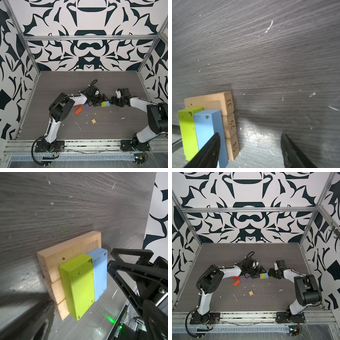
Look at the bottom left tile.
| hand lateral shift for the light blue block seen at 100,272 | 0.4 centimeters to the right |
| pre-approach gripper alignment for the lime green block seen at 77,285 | 1.8 centimeters to the left, then 2.4 centimeters up |
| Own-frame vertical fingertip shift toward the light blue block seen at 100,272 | up |
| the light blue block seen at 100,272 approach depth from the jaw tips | 3.0 centimeters |
